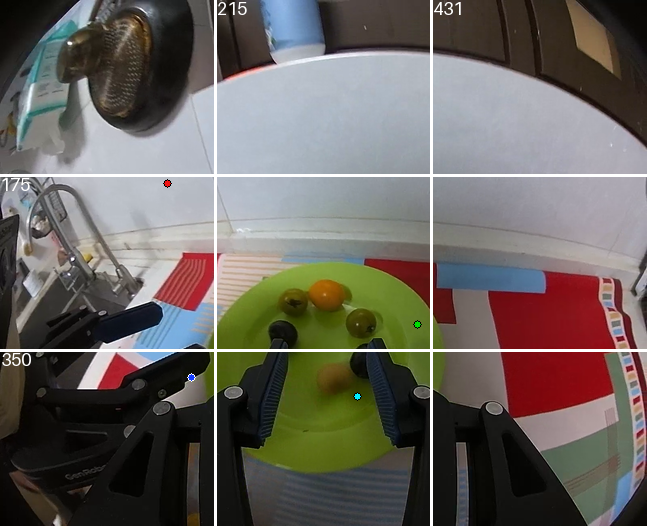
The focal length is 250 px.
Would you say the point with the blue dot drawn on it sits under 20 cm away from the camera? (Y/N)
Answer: Y
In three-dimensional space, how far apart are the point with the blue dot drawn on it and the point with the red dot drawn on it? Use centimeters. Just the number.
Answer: 31.7
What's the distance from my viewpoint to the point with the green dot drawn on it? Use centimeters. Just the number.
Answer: 21.8
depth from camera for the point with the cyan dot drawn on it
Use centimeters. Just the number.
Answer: 18.8
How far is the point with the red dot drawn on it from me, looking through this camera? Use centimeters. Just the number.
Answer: 29.7
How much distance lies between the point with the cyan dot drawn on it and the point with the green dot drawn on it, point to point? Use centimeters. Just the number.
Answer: 8.5
